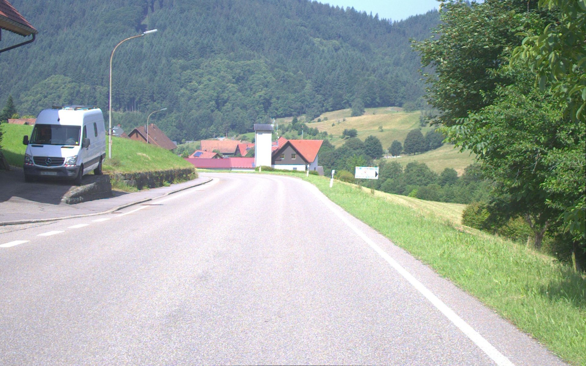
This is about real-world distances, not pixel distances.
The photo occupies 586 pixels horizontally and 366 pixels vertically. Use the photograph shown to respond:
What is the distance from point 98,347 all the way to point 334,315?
8.90 feet

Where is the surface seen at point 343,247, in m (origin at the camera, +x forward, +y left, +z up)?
(18.26, -0.92, -1.18)

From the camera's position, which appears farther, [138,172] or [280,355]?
[138,172]

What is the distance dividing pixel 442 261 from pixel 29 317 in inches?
286

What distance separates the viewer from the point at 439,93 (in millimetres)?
26796

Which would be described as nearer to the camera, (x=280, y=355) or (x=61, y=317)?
(x=280, y=355)

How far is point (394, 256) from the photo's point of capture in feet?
54.3

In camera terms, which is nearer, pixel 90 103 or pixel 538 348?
pixel 538 348

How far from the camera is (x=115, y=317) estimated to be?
33.1 ft

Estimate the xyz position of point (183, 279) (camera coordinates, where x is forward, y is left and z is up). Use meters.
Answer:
(13.06, 1.34, -1.24)

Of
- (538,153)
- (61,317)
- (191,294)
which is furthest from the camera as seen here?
(538,153)

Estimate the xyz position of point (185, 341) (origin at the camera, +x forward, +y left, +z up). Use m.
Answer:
(8.78, 0.88, -1.35)

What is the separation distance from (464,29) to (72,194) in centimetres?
1486

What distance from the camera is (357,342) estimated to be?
866cm

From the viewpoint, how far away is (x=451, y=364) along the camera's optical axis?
7.89 m

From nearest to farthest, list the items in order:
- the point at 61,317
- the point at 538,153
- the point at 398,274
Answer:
1. the point at 61,317
2. the point at 398,274
3. the point at 538,153

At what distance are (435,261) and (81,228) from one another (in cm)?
960

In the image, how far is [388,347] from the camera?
28.0 ft

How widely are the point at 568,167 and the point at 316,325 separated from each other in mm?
11346

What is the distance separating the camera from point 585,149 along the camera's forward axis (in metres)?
19.9

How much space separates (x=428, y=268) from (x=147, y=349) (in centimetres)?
719

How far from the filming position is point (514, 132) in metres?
21.7

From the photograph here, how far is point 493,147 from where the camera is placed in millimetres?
22446
